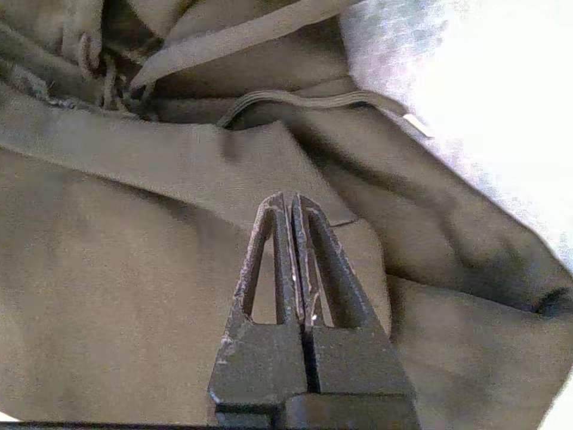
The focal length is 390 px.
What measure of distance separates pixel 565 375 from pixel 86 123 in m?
0.276

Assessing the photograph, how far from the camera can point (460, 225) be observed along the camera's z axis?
0.682 ft

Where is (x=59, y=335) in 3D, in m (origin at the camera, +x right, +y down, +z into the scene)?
(-0.151, 0.080, 0.240)

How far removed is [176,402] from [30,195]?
0.534 feet

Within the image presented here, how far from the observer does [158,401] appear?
24.7 cm

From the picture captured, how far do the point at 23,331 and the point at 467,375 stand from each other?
0.878 feet

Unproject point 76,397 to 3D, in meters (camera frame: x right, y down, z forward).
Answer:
(-0.149, 0.129, 0.256)

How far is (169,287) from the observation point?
0.732 ft

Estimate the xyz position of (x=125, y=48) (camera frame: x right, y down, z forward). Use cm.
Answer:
(-10.3, -10.7, 23.5)

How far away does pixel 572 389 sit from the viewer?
221 millimetres

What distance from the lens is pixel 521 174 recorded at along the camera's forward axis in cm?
21.3

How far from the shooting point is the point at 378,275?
196 mm

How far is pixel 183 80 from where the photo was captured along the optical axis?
0.227 meters

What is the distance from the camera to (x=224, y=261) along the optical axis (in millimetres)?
218

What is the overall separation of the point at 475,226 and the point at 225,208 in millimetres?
129

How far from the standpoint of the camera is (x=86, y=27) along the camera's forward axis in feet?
0.721

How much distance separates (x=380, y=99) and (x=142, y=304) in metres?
0.181

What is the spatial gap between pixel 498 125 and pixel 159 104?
0.646 ft
